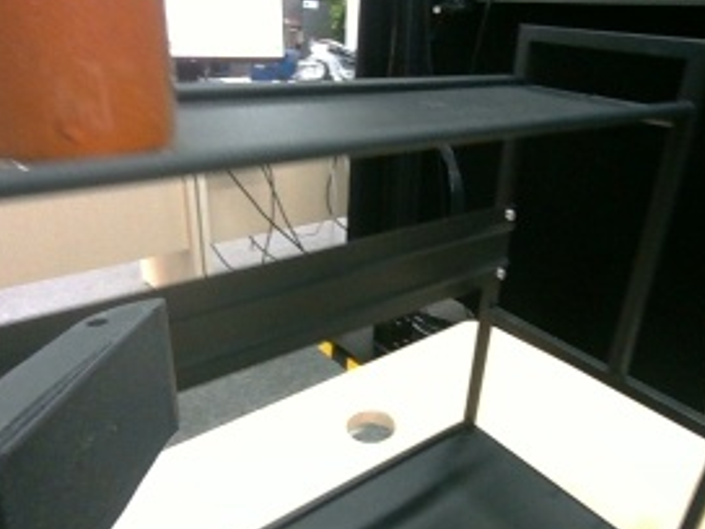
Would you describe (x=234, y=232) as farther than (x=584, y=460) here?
Yes

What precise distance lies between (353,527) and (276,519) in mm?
67

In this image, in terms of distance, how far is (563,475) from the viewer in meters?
0.464

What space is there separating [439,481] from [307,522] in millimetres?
110

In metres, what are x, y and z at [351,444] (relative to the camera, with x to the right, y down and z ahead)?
(0.000, 0.166, 0.516)

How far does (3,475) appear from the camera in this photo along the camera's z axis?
0.056 m

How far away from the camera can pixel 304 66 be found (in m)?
2.059

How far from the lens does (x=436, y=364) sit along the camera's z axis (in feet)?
2.093

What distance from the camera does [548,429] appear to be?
0.521 meters

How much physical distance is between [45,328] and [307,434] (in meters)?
0.322

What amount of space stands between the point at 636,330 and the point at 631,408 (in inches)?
10.68

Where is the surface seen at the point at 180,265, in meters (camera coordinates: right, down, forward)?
(-0.533, 0.005, 1.805)

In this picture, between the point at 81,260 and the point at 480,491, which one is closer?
the point at 480,491

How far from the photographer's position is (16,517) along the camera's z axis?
0.058m

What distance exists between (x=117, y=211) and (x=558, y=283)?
1165 mm

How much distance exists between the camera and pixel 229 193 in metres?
1.767

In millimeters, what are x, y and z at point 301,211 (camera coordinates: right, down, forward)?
(-167, -179, 1941)

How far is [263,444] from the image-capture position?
20.29 inches

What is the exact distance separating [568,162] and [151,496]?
40.86 inches

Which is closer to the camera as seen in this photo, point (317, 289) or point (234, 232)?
point (317, 289)

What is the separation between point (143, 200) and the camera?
63.38 inches

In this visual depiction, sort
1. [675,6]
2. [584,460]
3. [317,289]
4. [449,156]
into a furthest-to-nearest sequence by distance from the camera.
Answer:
1. [449,156]
2. [675,6]
3. [584,460]
4. [317,289]

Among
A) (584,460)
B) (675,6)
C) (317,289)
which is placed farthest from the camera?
(675,6)
